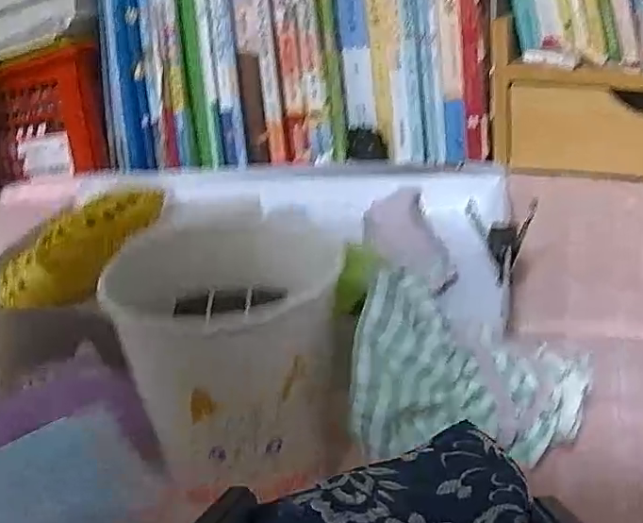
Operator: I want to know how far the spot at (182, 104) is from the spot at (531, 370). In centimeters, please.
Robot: about 50.0 centimetres
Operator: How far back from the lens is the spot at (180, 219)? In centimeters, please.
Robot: about 37.5 centimetres
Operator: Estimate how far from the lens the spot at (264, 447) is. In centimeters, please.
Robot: about 20.6 centimetres
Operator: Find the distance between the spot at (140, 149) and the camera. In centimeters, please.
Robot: about 66.1 centimetres
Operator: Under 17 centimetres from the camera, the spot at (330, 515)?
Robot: yes
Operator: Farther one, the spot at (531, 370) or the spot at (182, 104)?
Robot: the spot at (182, 104)
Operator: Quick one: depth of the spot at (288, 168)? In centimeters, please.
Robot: about 63.9 centimetres
